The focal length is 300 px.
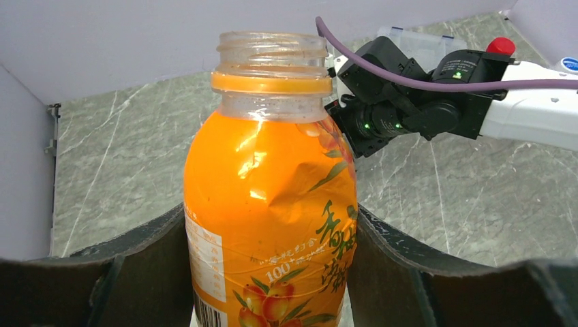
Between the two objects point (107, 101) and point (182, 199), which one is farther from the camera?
point (107, 101)

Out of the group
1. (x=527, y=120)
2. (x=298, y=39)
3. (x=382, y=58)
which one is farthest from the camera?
(x=382, y=58)

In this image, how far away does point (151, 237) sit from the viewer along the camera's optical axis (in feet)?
0.28

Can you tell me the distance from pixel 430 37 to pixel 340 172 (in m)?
0.72

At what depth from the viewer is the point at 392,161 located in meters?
0.57

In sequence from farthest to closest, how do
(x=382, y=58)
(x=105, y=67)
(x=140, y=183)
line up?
1. (x=105, y=67)
2. (x=140, y=183)
3. (x=382, y=58)

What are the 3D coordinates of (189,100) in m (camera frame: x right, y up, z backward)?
(-0.214, 0.140, -0.634)

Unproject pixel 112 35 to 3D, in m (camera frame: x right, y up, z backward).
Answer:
(-0.330, 0.243, -0.545)

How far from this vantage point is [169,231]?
9.3 cm

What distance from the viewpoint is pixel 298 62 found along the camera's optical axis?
0.308 ft

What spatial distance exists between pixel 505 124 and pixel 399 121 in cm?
10.6

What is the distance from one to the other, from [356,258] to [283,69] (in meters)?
0.06

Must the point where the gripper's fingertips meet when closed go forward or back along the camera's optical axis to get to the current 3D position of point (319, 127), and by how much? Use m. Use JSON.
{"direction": "back", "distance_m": 0.052}

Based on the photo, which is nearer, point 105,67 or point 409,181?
point 409,181

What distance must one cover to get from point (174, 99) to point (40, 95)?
269 millimetres

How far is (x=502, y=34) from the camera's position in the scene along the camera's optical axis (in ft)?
2.45

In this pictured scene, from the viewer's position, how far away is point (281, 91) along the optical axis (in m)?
0.09

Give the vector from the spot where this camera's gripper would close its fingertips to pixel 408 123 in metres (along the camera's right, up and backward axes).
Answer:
(0.143, 0.065, -0.185)

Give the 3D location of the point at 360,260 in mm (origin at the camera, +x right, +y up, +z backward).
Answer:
(17, -23, -71)

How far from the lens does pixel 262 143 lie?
88 mm

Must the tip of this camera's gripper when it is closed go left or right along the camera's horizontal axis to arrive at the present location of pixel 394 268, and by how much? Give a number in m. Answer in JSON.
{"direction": "right", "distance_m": 0.018}

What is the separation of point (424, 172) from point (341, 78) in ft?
1.02

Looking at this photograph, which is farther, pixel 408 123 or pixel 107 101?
pixel 107 101

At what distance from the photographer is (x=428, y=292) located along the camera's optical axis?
0.03 m

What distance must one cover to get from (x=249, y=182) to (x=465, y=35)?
876 millimetres

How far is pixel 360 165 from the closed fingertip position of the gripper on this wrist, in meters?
0.44

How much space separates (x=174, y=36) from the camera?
23.00 inches
